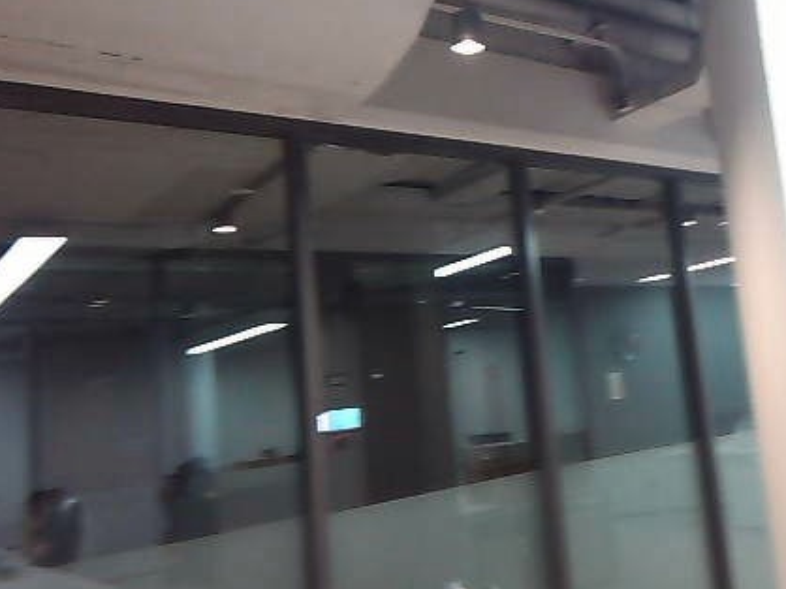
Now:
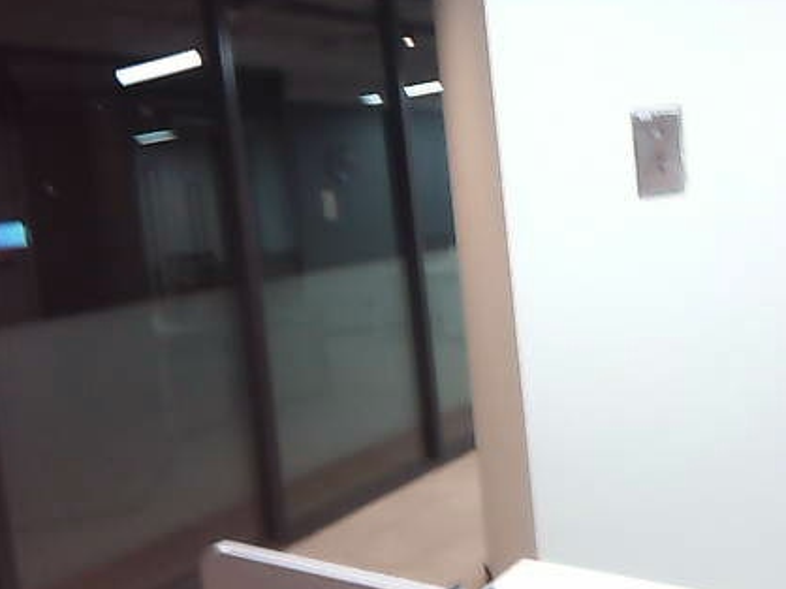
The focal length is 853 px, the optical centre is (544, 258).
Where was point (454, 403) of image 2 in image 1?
out of view
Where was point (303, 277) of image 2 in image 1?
[596, 458]
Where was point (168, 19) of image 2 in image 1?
[479, 221]
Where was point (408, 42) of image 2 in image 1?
[693, 223]
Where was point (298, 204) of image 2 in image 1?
[590, 385]
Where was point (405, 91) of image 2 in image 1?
[691, 270]
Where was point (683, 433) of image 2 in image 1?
out of view
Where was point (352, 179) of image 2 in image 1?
[641, 360]
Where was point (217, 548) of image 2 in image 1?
out of view
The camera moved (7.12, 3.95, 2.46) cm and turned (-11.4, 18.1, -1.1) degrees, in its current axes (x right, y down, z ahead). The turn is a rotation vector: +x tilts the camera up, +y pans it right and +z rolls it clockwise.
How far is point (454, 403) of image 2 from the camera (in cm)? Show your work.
Same point in image 1: out of view, so can't triangulate
Estimated depth ≈ 464.3 cm
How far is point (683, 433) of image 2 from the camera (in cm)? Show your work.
Same point in image 1: out of view, so can't triangulate
Estimated depth ≈ 229.1 cm
